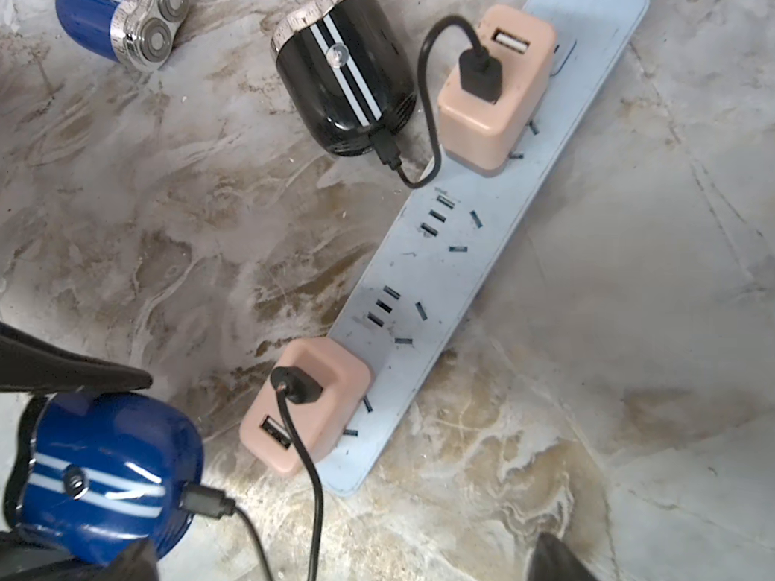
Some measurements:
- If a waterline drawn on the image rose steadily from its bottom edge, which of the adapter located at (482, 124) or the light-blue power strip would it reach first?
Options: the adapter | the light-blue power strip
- the light-blue power strip
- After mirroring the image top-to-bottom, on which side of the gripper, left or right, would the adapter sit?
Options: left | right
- right
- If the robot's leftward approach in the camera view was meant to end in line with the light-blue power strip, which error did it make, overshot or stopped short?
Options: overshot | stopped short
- overshot
